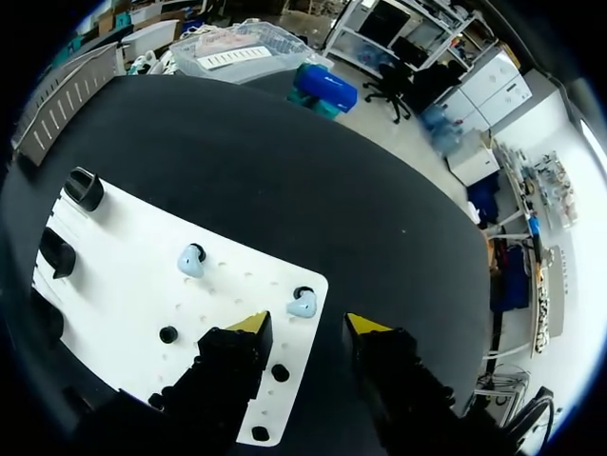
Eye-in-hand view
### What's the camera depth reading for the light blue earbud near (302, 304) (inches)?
Somewhere near 4.3 in.

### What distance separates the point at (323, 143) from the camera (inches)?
I'd say 8.4 in.

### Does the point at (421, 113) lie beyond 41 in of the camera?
yes

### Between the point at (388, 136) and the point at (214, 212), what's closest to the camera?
The point at (214, 212) is closer to the camera.

